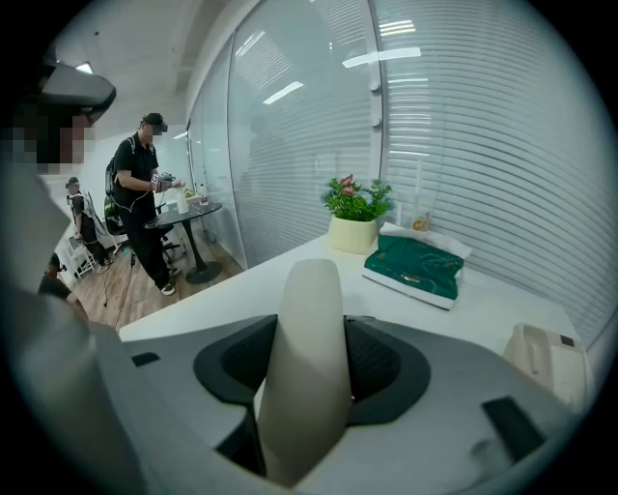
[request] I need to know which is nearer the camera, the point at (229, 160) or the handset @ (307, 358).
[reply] handset @ (307, 358)
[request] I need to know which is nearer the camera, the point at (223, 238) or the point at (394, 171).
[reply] point at (394, 171)
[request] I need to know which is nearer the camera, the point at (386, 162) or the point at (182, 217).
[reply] point at (386, 162)
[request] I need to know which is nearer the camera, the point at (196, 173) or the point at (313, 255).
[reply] point at (313, 255)
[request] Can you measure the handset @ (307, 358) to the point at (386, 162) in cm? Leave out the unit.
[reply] 46.1
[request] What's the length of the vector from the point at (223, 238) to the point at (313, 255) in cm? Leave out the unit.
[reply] 190.5
